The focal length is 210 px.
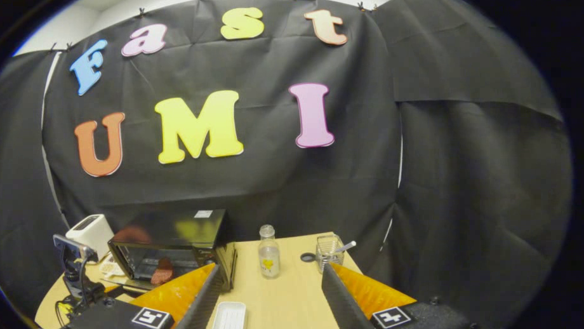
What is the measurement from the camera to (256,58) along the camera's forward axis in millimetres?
753

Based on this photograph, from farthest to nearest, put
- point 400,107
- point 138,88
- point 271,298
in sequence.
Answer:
1. point 400,107
2. point 138,88
3. point 271,298

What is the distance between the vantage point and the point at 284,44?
0.76m

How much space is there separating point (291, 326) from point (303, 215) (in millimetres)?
567

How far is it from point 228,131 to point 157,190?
0.41 meters

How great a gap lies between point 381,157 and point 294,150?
0.43 m

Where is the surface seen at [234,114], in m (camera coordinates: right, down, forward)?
(-0.221, -0.230, 0.765)

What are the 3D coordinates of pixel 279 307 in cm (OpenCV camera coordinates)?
(-1.9, 39.5, 38.3)

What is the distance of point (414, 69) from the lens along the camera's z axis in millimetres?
713

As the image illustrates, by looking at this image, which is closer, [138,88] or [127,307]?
[127,307]

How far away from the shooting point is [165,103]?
2.239 feet

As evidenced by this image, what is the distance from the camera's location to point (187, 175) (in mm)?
743

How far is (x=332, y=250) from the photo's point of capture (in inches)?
22.36

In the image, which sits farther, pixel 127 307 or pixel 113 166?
pixel 113 166

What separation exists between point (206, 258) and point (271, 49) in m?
0.91

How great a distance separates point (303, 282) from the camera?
0.49 metres

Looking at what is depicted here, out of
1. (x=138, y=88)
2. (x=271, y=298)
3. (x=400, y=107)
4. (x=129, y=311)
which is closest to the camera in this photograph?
(x=129, y=311)

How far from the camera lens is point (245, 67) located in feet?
2.46

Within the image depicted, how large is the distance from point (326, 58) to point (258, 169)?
652 mm

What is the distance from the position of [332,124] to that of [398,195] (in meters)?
0.52

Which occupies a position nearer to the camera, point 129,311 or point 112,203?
point 129,311

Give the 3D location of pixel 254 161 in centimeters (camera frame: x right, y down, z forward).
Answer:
(-14.8, -1.7, 79.5)

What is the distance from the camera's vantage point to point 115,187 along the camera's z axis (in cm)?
65.2
